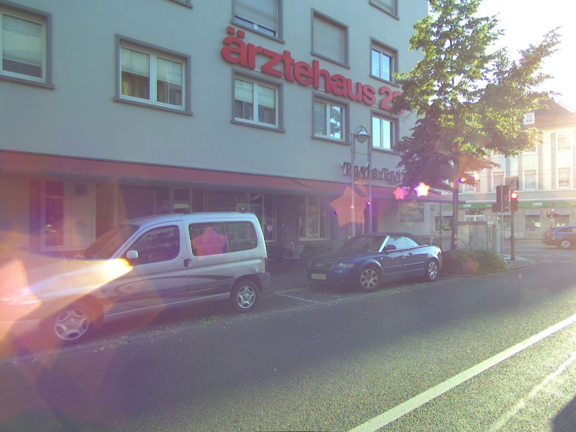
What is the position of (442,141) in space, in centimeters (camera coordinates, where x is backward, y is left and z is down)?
(-1296, -574, -264)

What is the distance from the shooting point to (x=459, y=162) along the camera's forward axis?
13872 millimetres

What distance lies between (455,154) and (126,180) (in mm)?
11066

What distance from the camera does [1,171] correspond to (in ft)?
21.3

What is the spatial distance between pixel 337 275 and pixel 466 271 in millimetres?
5149

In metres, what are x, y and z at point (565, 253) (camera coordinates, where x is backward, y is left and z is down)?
(-16.75, -13.42, 1.76)

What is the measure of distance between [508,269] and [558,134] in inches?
1313

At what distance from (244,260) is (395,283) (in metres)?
4.53

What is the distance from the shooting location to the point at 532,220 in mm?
36639

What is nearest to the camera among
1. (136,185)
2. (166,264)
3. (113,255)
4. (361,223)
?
(113,255)

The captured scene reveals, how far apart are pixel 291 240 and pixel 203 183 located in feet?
15.6

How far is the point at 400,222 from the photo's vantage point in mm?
16670

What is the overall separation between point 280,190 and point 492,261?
7897 millimetres

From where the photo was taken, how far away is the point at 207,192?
11.0 m

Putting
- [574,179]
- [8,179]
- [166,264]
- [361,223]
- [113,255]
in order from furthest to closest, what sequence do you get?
1. [574,179]
2. [361,223]
3. [8,179]
4. [166,264]
5. [113,255]

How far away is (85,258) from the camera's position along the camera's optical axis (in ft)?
16.6

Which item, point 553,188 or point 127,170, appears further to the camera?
point 553,188

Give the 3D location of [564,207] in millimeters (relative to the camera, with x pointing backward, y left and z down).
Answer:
(-34960, -27916, -785)

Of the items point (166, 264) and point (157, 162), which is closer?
point (166, 264)

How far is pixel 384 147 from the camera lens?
16.3 meters

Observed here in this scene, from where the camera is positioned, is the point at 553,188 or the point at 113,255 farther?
the point at 553,188

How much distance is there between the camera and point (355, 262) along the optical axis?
8.19 metres

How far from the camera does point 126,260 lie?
16.9 feet
